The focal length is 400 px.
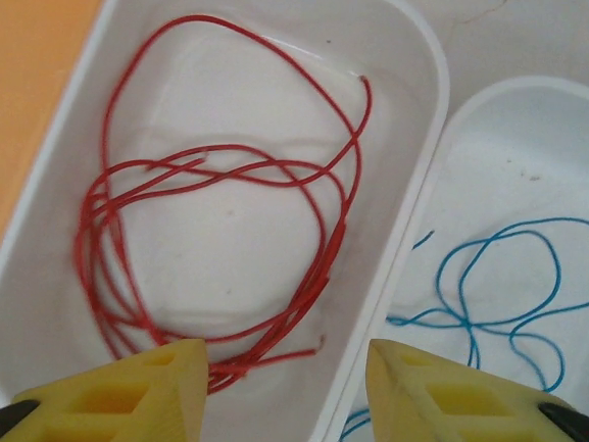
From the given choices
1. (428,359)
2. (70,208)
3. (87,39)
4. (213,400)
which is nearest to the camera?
(428,359)

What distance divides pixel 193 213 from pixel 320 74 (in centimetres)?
11.3

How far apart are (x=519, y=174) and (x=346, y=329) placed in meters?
0.150

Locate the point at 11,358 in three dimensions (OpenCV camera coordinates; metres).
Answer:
(-0.132, 0.064, 0.182)

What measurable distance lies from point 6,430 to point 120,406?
0.064 ft

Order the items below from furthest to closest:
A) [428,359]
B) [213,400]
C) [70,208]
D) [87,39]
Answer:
1. [213,400]
2. [70,208]
3. [87,39]
4. [428,359]

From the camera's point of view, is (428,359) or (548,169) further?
(548,169)

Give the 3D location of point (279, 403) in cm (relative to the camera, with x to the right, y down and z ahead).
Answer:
(-0.9, 10.4, 22.9)

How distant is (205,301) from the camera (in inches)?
9.31

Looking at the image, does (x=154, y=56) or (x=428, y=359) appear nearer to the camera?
(x=428, y=359)

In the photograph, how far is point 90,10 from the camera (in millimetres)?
175

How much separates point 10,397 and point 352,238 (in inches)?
7.18

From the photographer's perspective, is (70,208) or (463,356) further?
(463,356)

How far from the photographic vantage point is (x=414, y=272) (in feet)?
0.794

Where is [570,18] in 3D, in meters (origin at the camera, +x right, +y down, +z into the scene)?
(0.174, -0.127, 0.255)

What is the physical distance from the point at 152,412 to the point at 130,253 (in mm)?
189

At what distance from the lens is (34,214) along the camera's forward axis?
17.8cm

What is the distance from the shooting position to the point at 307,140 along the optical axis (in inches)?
9.47

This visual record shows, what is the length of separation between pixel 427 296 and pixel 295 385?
0.093 metres

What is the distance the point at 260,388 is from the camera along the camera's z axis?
236mm

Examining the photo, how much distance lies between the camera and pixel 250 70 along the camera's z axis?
9.43 inches

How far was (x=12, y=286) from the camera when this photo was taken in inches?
7.11

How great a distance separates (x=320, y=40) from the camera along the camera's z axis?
23.0 cm
